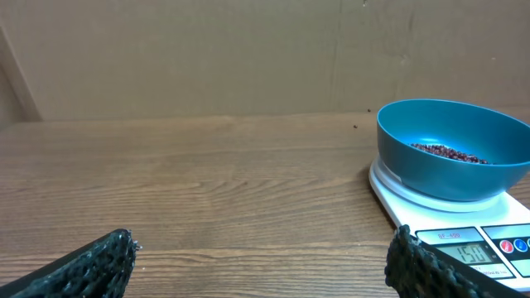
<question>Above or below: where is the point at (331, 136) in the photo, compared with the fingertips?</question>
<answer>above</answer>
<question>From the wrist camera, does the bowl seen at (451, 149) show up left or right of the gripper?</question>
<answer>right</answer>
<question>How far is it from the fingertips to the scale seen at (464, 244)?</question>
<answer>0.274 meters</answer>
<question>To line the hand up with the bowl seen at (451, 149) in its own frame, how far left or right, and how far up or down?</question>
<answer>right by 0.260 meters; down by 0.092 meters</answer>
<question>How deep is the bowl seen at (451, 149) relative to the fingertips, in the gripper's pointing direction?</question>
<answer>0.266 meters</answer>
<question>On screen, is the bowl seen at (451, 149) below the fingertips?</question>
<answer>no</answer>
